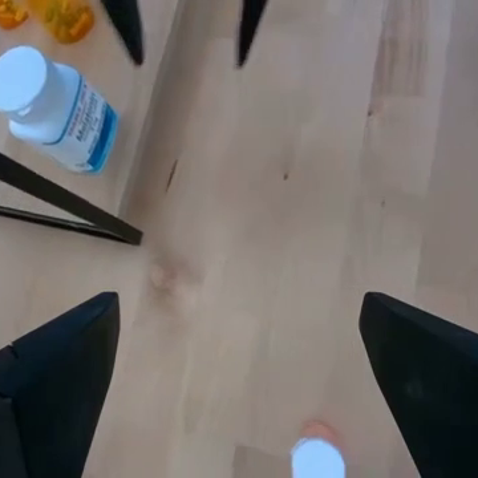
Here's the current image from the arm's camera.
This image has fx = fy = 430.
With y measured upward from the image's bottom edge, is the y of the white bottle at (64, 118) less than the y of the tiny bottle at (67, 24)? Answer: yes
If the items were listed from top to bottom as they appear in the image, would the tiny bottle at (67, 24) come before the white bottle at (64, 118)? Answer: yes
